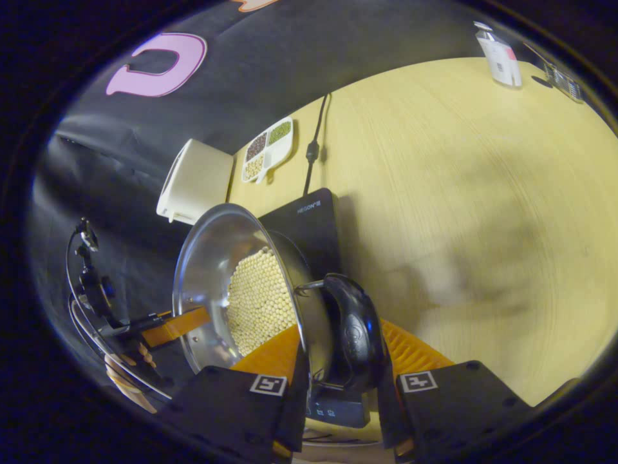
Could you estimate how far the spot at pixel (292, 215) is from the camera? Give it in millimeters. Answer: roughly 259 mm
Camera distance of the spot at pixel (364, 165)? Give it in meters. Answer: roughly 0.275 m
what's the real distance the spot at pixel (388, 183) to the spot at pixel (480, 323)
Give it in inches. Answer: roughly 8.6 in
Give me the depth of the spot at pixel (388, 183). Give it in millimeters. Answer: roughly 244 mm
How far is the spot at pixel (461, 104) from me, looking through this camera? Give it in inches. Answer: roughly 7.5 in
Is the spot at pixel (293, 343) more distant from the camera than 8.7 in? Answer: nope
